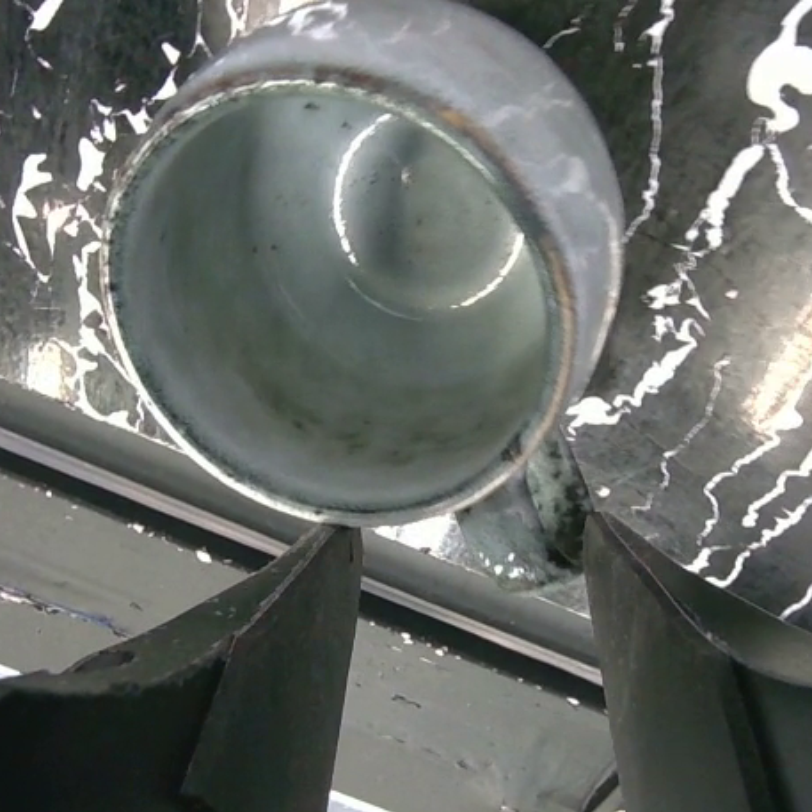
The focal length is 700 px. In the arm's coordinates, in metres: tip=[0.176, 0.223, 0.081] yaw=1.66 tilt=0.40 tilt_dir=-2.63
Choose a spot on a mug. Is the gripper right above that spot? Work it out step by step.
Mug: pixel (350, 267)
Where the gripper would land: (466, 524)
Error right in the image ≈ -0.046 m
Error up in the image ≈ 0.035 m
Image right, in the arm's axes = (cos(yaw), sin(yaw)) = (cos(1.66), sin(1.66)) = (-0.089, 0.996)
Image up, in the arm's axes = (-sin(yaw), cos(yaw)) = (-0.996, -0.089)
Move = error right * image right + error up * image up = -0.046 * (-0.089, 0.996) + 0.035 * (-0.996, -0.089) = (-0.031, -0.049) m
Goal = tip + move = (0.176, 0.223) + (-0.031, -0.049) = (0.145, 0.174) m
Length of the move = sqrt((-0.031)^2 + (-0.049)^2) = 0.058 m
Lined up (within 0.02 m)? 0.058 >= 0.02, so no
